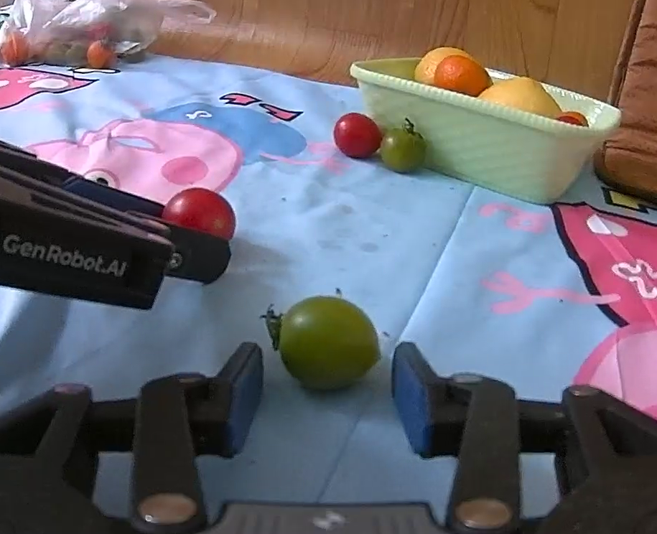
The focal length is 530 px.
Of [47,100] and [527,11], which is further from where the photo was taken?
[527,11]

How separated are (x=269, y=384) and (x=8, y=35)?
1.817 feet

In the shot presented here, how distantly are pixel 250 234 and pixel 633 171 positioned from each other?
30.8 centimetres

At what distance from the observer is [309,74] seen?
1.779 ft

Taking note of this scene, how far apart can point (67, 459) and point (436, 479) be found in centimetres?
10.4

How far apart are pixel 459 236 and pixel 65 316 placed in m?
0.180

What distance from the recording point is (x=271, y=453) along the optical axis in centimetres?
14.3

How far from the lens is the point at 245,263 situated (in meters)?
0.220

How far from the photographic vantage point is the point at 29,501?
54 mm

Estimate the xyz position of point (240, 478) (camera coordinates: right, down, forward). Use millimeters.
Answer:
(-23, 57, 135)

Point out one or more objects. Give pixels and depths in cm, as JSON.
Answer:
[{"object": "red tomato", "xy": [198, 214], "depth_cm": 20.6}, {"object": "green tomato", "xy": [329, 352], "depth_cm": 14.4}]

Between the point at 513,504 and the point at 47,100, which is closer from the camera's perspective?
the point at 513,504

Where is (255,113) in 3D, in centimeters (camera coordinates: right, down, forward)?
(-5.5, -11.6, 39.0)

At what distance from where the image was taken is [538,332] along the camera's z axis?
7.65 inches

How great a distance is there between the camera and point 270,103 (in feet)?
1.388

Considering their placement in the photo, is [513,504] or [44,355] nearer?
[513,504]

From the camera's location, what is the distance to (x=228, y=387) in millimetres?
104

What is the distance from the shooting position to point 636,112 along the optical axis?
16.87 inches
